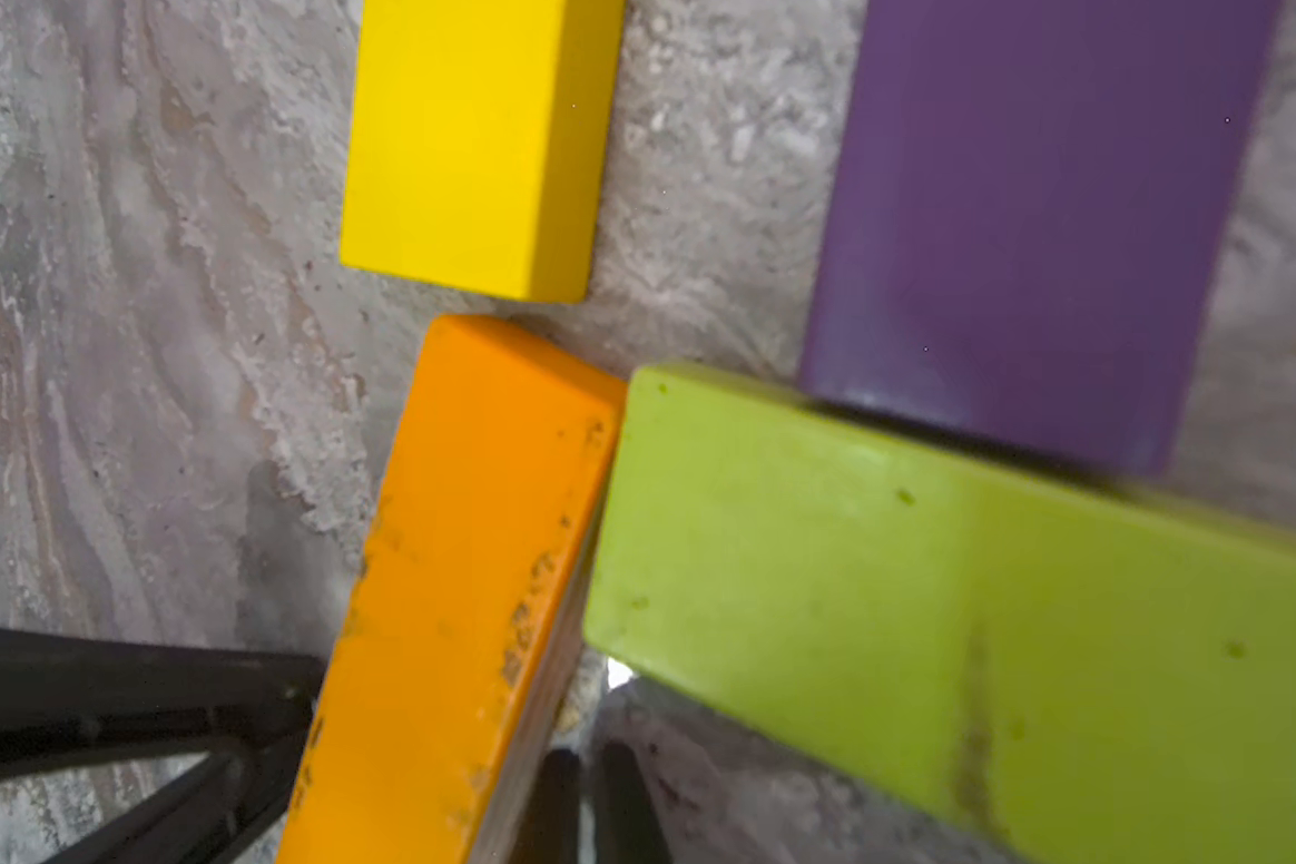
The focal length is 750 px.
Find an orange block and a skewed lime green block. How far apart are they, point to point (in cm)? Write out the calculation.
Orange block: at (449, 671), depth: about 9.2 cm
Skewed lime green block: at (1095, 667), depth: about 6.1 cm
Offset in the image plane: about 5.9 cm
Depth offset = 9.2 - 6.1 = 3.1 cm
Distance = sqrt(offset in the image plane^2 + depth offset^2) = sqrt(5.9^2 + 3.1^2) = 6.7 cm
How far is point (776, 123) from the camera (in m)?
0.085
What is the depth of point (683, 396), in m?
0.076
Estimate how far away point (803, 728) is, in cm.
7.2
